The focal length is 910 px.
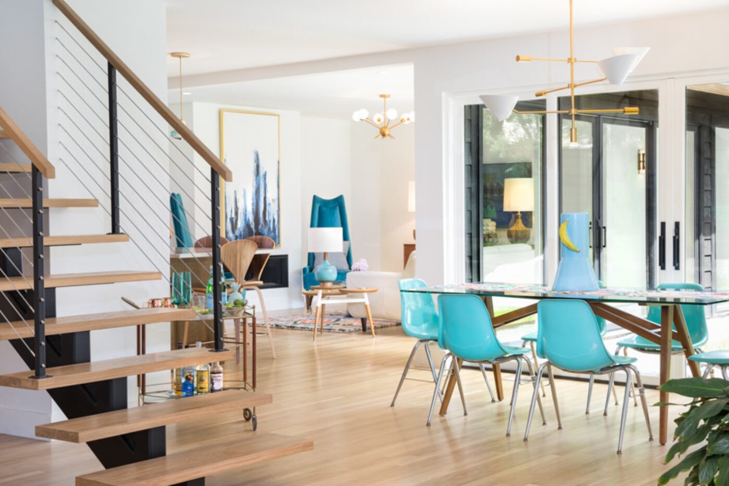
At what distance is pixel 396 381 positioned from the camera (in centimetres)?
682

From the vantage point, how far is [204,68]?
8758mm

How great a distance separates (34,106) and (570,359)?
10.9ft

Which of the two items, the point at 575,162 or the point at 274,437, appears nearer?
the point at 274,437

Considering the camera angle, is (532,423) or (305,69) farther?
(305,69)

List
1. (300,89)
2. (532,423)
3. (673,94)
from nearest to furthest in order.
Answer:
1. (532,423)
2. (673,94)
3. (300,89)

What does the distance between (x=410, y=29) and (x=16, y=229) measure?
3.26 meters

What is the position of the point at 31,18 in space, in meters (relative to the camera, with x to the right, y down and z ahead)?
(-1.91, -1.29, 5.23)

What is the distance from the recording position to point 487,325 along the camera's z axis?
5.18 metres

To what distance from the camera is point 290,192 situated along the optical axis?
40.2ft

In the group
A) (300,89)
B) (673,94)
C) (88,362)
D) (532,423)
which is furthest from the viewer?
(300,89)

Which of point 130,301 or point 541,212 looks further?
point 541,212

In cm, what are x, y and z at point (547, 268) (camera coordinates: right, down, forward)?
(145, 20, 722)

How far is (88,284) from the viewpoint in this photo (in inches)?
172

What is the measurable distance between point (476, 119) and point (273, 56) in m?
1.89

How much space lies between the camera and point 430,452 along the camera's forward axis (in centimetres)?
473

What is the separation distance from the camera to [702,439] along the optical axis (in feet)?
6.96

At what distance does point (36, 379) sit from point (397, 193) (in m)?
9.69

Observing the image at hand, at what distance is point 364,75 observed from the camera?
8.86m

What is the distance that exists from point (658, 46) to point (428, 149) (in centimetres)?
202

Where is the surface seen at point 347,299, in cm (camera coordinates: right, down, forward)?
(-20, 66, 1057)

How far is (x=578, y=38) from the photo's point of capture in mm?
6852

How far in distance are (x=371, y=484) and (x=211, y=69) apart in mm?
5693
